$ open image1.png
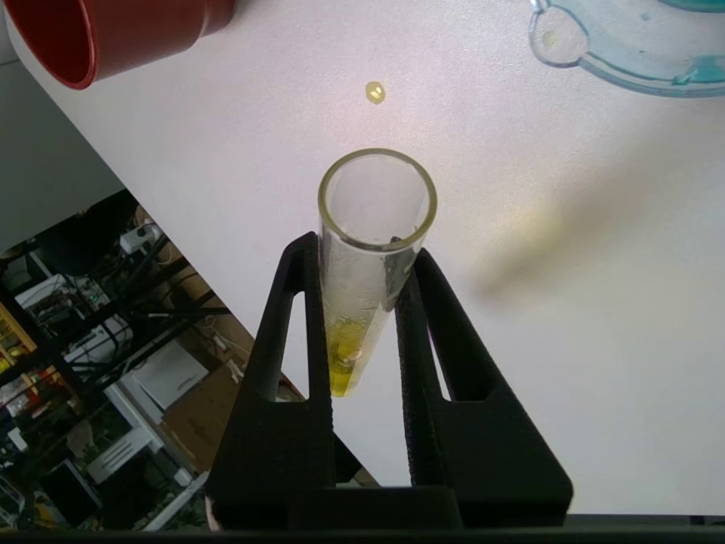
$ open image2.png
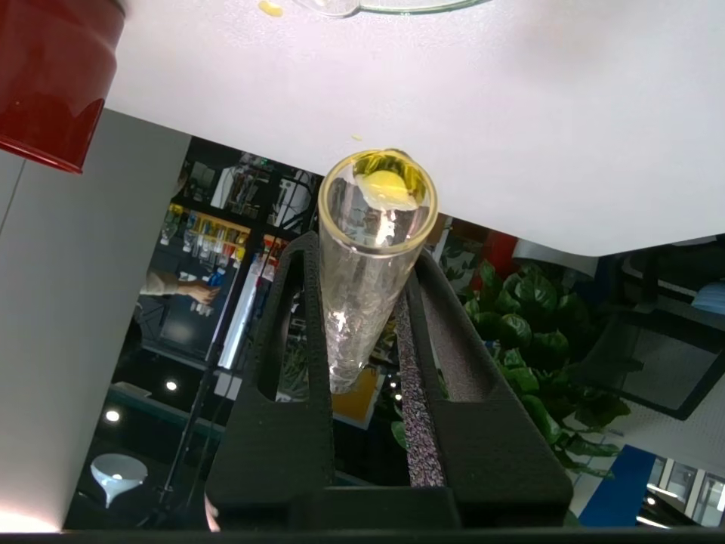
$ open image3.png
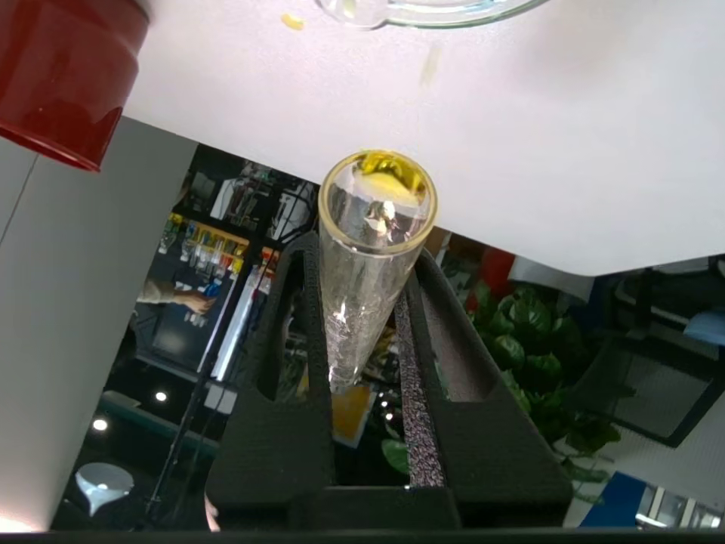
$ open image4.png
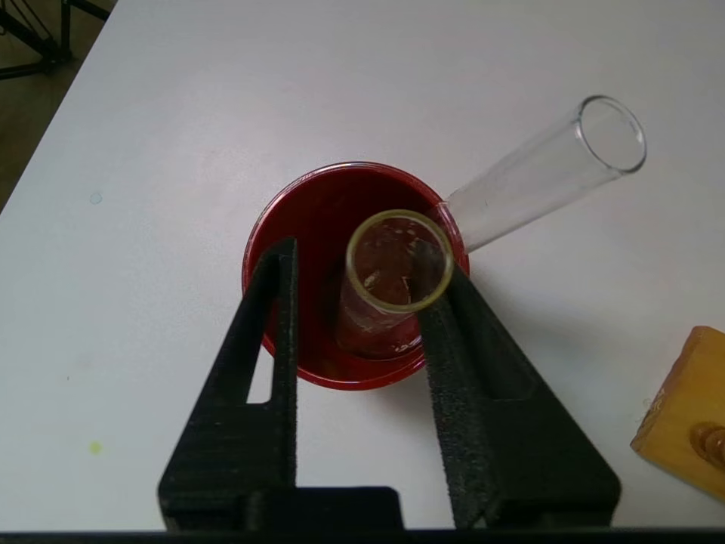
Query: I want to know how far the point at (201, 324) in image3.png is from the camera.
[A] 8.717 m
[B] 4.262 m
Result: [B] 4.262 m
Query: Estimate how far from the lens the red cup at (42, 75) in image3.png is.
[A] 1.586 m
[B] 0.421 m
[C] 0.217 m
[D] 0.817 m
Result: [C] 0.217 m
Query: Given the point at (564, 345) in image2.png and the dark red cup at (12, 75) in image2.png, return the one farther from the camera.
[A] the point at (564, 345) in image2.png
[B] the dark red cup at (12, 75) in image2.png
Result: [A] the point at (564, 345) in image2.png
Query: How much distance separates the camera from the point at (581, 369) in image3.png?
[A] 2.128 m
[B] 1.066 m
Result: [A] 2.128 m
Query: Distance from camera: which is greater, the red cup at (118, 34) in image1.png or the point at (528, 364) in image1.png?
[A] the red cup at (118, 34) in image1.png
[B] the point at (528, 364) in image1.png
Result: [B] the point at (528, 364) in image1.png
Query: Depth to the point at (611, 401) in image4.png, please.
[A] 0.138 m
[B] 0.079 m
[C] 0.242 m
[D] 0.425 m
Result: [C] 0.242 m
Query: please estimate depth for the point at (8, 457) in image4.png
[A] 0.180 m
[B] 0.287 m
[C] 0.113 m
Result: [B] 0.287 m
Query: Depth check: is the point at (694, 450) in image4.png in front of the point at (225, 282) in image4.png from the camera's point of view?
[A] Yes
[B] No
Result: [A] Yes
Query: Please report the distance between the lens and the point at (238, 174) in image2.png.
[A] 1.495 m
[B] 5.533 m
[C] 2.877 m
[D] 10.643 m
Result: [C] 2.877 m
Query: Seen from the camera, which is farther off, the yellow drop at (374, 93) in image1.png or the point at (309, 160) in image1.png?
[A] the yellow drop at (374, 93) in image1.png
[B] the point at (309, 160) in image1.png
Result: [B] the point at (309, 160) in image1.png
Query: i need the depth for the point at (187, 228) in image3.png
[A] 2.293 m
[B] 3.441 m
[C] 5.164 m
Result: [A] 2.293 m
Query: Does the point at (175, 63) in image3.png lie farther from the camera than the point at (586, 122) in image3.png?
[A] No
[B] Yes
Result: [B] Yes
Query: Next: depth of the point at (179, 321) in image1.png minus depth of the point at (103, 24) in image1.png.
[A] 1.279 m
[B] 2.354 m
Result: [B] 2.354 m
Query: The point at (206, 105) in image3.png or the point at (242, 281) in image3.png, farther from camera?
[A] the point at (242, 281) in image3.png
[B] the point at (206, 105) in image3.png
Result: [A] the point at (242, 281) in image3.png
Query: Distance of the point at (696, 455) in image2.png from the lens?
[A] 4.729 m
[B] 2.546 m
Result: [B] 2.546 m
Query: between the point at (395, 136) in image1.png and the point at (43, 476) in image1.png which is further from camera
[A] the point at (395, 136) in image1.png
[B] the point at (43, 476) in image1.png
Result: [B] the point at (43, 476) in image1.png
